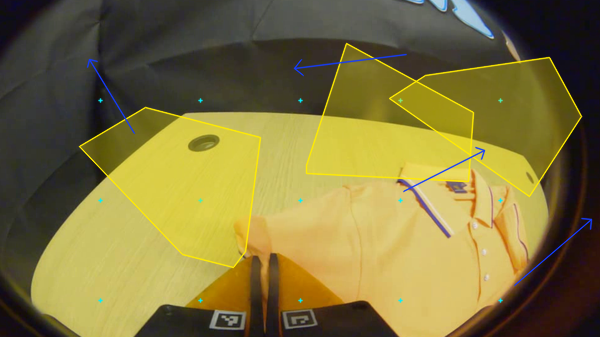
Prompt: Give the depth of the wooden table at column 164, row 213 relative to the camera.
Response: Estimated at 17.3 cm.

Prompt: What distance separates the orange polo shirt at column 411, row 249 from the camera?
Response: Around 15.8 cm.

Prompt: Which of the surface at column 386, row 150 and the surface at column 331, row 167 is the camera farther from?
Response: That's the surface at column 386, row 150.

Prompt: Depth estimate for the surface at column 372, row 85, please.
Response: Estimated at 36.9 cm.

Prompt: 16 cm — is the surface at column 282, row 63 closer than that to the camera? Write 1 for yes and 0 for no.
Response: 0

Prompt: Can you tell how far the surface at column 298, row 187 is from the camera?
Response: 22.4 cm or so.

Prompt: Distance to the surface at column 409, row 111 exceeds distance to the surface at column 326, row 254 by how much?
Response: by 23.4 cm

